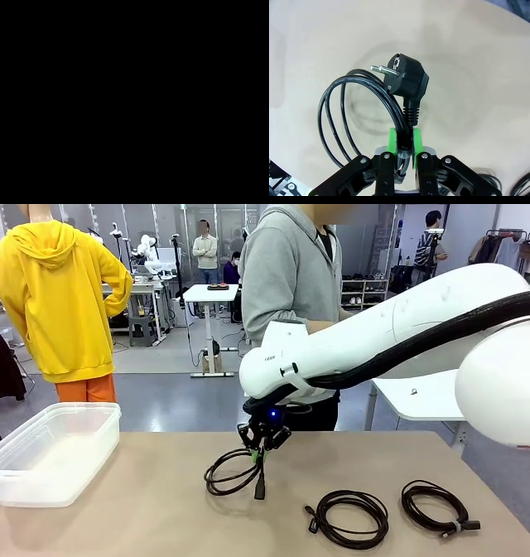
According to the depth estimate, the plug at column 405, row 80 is twelve centimetres from the camera.
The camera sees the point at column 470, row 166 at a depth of twenty-five centimetres.
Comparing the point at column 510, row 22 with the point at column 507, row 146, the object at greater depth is the point at column 507, row 146.
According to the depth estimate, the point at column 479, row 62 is nineteen centimetres from the camera.
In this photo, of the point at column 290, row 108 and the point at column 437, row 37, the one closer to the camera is the point at column 437, row 37.
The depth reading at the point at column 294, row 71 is twenty-six centimetres.
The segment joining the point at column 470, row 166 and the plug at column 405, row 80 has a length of twenty-four centimetres.
